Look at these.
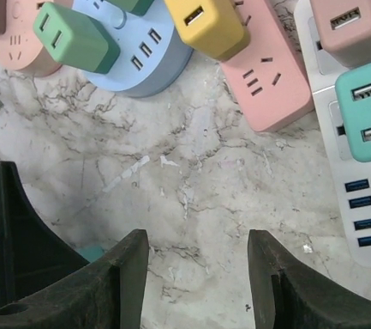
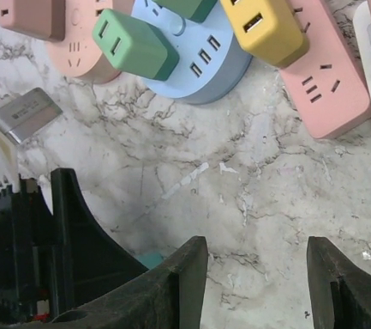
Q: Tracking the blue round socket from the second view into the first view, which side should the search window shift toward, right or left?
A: Left.
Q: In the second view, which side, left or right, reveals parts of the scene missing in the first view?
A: Left.
